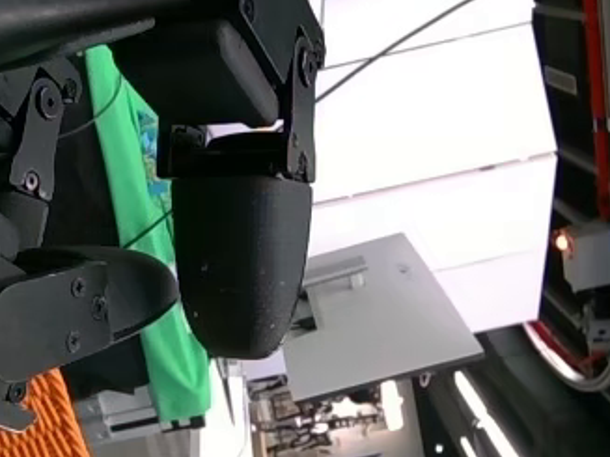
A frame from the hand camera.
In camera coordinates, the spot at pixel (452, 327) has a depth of 1.41 m.
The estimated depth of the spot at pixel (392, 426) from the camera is 4.89 m.
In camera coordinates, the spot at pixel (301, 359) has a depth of 1.42 m.
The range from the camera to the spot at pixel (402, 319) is 1.46 m.
